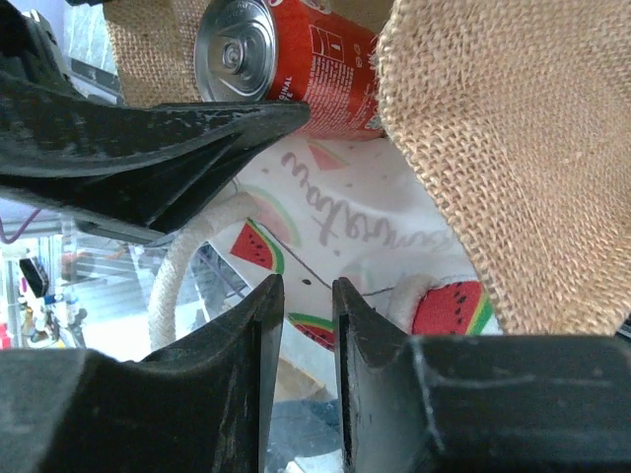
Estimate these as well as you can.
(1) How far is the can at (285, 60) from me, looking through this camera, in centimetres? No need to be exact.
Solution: 16 cm.
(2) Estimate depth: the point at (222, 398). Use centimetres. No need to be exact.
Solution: 5 cm.
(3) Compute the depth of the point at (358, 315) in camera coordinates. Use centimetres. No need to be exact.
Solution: 10 cm.
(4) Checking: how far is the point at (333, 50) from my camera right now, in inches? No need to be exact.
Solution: 7 in.
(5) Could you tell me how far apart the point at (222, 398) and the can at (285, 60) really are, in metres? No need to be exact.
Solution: 0.14 m.
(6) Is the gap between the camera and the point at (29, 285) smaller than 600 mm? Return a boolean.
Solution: False
